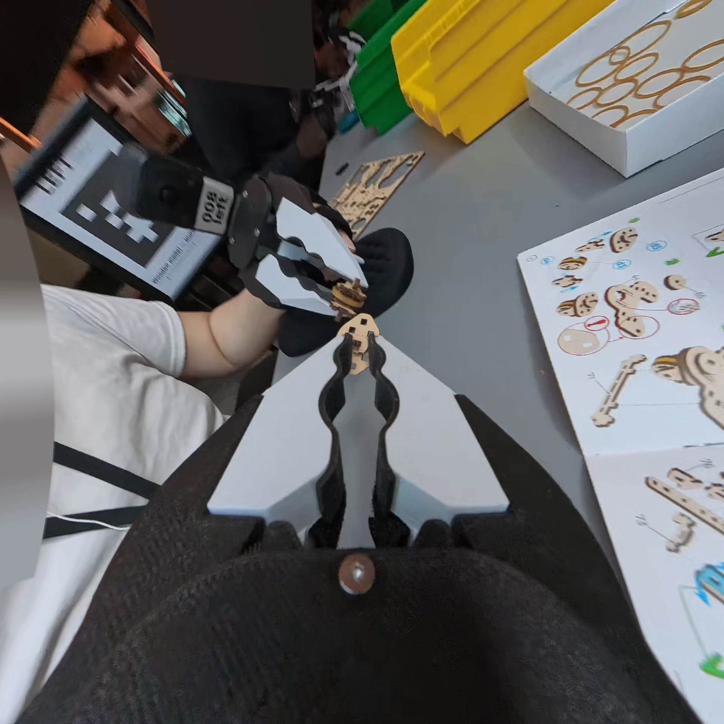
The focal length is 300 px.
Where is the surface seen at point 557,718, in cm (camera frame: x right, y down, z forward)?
(2.4, 4.4, 3.7)

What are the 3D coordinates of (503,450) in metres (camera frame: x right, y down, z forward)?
(0.036, 0.022, 0.077)

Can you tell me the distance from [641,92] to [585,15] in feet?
0.404

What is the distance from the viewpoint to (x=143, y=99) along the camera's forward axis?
452.7 cm

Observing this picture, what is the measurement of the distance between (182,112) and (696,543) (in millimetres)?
6520

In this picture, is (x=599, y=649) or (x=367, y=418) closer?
(x=599, y=649)

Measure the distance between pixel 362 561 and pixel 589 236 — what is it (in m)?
0.240

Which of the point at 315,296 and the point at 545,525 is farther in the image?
the point at 315,296

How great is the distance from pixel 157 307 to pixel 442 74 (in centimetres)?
43.2

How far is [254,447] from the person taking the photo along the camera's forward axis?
3.07 inches

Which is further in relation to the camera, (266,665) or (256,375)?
(256,375)

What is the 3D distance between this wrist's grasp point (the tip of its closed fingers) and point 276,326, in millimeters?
304

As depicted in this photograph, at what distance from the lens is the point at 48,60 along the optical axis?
3.589 meters

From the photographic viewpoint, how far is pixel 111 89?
4.364 metres

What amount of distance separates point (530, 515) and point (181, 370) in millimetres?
473

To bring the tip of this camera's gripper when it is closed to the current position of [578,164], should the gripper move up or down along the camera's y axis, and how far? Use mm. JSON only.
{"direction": "up", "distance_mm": 143}

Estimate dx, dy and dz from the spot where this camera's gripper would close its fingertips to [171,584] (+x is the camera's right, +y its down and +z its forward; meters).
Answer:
(-0.031, 0.051, -0.101)

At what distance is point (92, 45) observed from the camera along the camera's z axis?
4.036 meters

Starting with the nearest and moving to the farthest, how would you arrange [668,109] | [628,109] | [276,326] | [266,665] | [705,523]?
1. [266,665]
2. [705,523]
3. [668,109]
4. [628,109]
5. [276,326]

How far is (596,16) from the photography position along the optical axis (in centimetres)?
27.0

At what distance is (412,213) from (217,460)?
355 mm

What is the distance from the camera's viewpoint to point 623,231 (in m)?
0.187

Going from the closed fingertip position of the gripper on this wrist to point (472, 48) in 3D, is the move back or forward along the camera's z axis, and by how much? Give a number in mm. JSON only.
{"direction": "forward", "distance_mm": 136}

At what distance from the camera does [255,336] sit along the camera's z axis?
1.449 ft

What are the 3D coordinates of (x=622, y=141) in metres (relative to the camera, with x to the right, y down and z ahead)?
(0.165, -0.140, 0.192)

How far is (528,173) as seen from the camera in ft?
0.886

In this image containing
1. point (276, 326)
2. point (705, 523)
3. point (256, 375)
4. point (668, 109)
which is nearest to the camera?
point (705, 523)
